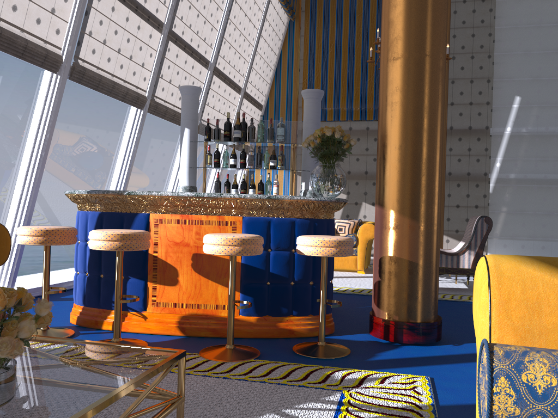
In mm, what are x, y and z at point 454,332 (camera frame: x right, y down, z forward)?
(1353, 976, 3969)

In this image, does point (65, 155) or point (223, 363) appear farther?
point (65, 155)

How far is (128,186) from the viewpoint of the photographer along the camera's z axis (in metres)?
27.7

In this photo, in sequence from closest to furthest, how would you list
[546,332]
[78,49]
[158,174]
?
1. [546,332]
2. [78,49]
3. [158,174]

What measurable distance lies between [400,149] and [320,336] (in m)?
1.46

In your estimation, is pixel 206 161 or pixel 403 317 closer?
pixel 403 317

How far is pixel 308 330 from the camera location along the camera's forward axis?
365 centimetres

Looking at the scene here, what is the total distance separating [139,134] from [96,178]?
2204 centimetres

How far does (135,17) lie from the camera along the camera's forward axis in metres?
5.34

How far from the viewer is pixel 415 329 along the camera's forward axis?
11.5ft

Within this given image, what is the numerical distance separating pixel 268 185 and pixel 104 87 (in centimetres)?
207

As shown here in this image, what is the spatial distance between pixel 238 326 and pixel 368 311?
1.67 m

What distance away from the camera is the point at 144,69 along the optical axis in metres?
5.78

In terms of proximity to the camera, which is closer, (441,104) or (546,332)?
(546,332)

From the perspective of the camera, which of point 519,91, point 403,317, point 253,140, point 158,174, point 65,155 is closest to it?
point 403,317

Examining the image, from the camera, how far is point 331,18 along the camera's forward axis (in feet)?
32.5

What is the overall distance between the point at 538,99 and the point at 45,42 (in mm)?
8332

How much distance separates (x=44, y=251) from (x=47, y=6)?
220 cm

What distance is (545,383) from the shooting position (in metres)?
1.04

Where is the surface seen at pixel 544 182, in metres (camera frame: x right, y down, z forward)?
(4.74, -0.59, 9.00)

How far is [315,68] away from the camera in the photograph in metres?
9.96

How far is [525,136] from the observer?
9.07 m

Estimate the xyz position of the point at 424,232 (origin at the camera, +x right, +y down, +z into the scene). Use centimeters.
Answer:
(99, 13, 353)
